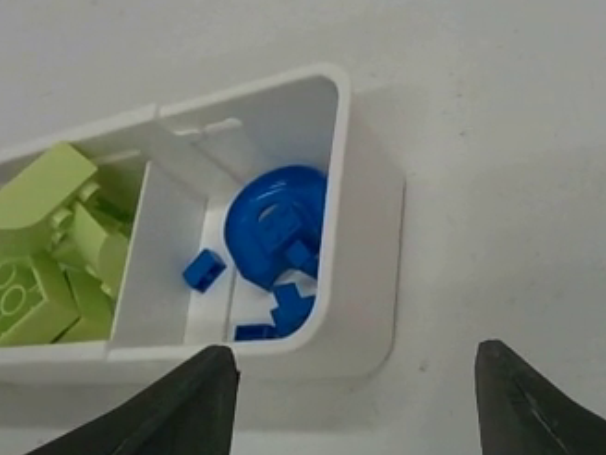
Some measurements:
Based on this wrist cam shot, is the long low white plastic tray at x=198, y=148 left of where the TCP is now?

yes

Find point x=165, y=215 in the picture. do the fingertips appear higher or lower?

The fingertips are lower in the picture.

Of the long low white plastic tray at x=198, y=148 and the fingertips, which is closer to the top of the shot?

The long low white plastic tray at x=198, y=148 is nearer the top of the shot than the fingertips.

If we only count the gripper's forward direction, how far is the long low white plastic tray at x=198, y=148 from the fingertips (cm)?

14.1 cm more.

